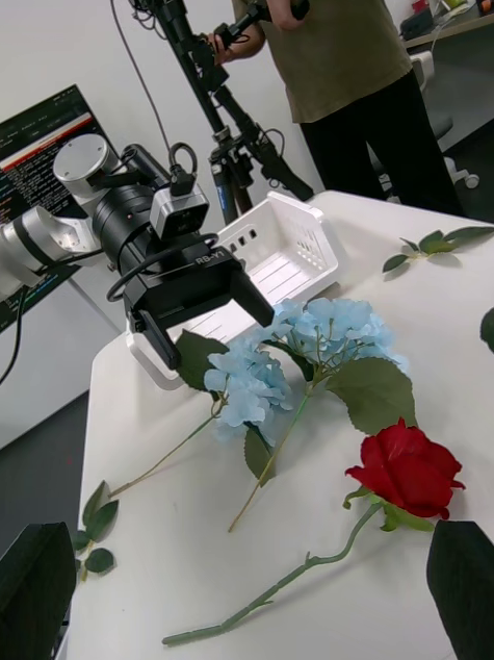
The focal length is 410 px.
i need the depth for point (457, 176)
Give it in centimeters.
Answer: 213.6 centimeters
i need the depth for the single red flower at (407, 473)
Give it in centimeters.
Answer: 31.4 centimeters
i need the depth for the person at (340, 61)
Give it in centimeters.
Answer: 112.3 centimeters
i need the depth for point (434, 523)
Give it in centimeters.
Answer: 33.2 centimeters
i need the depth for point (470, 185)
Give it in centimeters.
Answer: 208.9 centimeters
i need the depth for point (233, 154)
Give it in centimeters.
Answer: 102.6 centimeters
